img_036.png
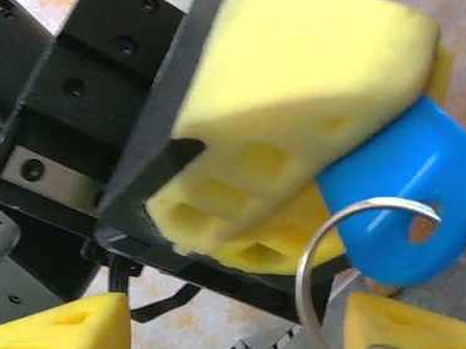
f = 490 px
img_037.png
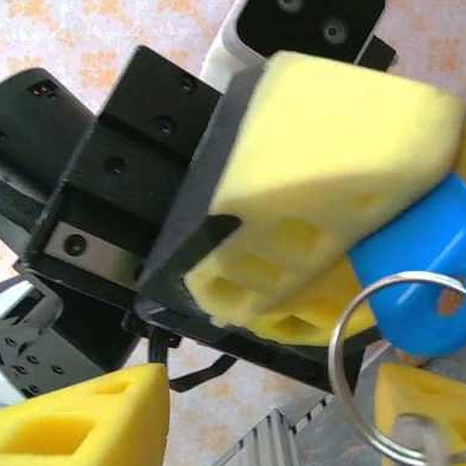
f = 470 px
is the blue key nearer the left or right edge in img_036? Right
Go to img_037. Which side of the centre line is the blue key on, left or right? Right
